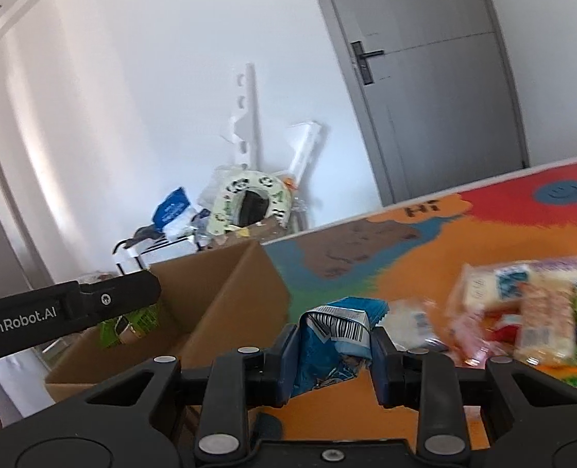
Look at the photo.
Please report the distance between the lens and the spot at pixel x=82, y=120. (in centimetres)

210.1 centimeters

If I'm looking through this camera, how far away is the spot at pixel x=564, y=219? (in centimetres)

37.3 centimeters

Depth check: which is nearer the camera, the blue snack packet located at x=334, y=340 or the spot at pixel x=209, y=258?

the blue snack packet located at x=334, y=340

